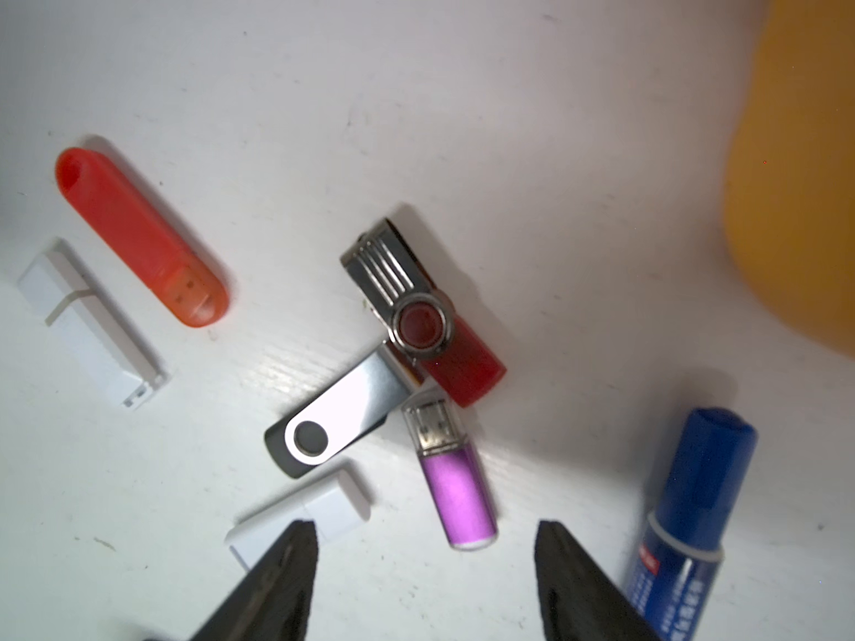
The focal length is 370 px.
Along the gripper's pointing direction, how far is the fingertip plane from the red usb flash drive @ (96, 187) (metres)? About 0.06 metres
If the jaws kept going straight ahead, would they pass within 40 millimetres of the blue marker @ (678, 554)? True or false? False
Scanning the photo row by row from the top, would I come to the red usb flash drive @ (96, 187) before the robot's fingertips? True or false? True
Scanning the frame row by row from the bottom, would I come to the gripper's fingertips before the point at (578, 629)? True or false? False
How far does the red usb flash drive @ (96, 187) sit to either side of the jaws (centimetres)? 10 centimetres left
